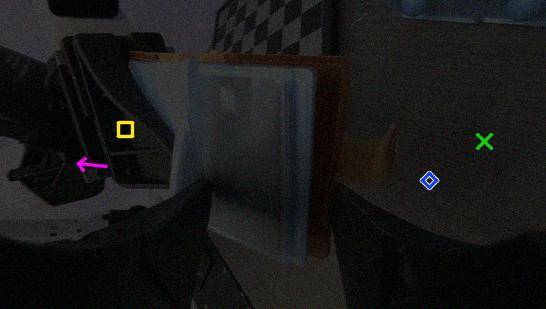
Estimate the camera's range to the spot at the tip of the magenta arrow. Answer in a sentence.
It's 26.4 cm away.
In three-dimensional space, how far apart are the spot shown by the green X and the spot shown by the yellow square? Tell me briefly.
Just about 25.4 cm.
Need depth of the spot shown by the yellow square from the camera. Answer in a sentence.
The depth is 18.9 cm.
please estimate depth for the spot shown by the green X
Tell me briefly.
About 19.9 cm from the camera.
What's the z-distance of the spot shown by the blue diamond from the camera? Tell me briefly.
22.3 cm from the camera.
